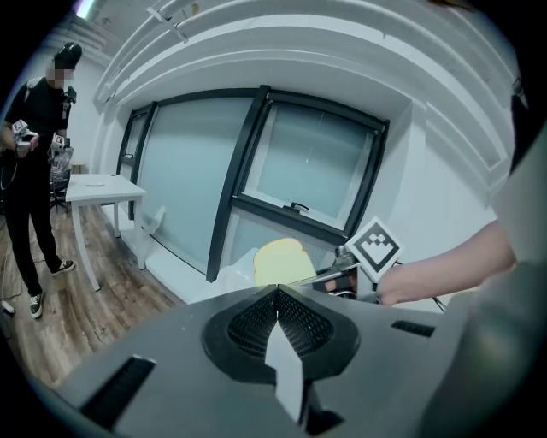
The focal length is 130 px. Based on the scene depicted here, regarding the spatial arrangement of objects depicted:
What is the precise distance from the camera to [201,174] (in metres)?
1.008

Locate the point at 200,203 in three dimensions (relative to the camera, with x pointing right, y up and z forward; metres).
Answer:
(-0.671, 0.151, 1.056)

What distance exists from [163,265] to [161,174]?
977 millimetres

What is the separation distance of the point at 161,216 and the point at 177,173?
20.59 inches

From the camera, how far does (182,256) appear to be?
121.1 cm

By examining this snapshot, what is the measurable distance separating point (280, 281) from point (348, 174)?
33.02 inches

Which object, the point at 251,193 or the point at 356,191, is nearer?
the point at 356,191

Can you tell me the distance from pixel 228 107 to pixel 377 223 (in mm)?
1326

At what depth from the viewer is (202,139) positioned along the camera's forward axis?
957 mm

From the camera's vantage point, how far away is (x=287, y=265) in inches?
8.57

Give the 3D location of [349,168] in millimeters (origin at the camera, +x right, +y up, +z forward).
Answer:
(496, 341, 759)

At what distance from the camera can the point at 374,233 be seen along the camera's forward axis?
152mm

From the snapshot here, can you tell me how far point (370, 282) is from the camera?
13.8 cm

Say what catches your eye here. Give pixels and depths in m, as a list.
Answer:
- bread (281, 263): 0.222 m

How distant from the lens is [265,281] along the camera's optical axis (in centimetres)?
21.7

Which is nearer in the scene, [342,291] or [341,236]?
[342,291]

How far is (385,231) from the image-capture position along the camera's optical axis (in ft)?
0.485

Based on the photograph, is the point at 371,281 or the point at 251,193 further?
the point at 251,193
